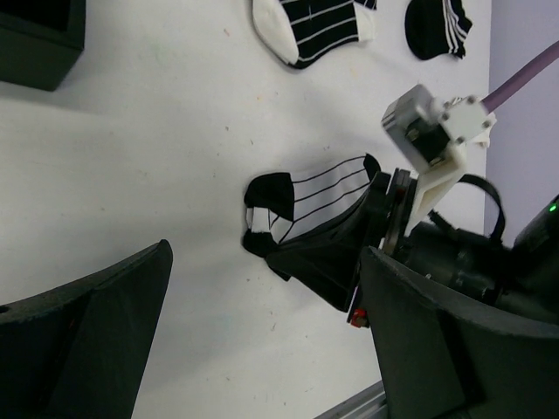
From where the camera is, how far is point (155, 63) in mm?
232

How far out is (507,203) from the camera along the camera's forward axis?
664 mm

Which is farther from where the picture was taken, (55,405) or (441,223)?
(441,223)

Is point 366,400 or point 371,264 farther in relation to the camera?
point 366,400

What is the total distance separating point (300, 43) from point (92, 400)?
0.990 feet

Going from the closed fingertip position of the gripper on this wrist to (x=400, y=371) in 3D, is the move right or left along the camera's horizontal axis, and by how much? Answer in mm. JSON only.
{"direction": "right", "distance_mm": 42}

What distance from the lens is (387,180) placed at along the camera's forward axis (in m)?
0.236

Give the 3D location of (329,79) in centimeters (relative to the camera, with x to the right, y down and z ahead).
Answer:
(5.3, -13.6, 35.1)

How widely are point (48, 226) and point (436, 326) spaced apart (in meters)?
0.206

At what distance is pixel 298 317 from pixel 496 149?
0.591m

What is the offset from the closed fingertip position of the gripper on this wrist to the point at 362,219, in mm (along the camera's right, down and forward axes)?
(59, -13, 67)

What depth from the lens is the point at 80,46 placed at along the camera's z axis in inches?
5.39

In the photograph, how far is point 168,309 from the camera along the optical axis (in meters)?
0.244

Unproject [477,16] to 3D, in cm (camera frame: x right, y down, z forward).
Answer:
(36.0, -35.4, 61.1)

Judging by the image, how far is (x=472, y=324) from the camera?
0.068 meters

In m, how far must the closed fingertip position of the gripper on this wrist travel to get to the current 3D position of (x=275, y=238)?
0.156

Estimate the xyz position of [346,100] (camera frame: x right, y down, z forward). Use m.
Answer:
(0.074, -0.121, 0.371)

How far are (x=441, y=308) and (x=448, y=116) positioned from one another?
4.79 inches

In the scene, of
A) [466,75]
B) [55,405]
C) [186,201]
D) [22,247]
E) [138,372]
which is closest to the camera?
[55,405]

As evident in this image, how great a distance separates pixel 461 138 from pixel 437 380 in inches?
5.30

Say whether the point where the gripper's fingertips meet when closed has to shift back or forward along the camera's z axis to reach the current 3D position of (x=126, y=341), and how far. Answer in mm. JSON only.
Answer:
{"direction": "back", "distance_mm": 43}

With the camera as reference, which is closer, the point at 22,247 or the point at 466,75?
the point at 22,247

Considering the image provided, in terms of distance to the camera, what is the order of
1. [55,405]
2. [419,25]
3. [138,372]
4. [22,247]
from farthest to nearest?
[419,25]
[22,247]
[138,372]
[55,405]

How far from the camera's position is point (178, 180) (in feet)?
0.810

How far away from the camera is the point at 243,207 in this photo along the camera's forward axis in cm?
28.5

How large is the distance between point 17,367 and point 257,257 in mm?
237

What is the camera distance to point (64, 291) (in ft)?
0.294
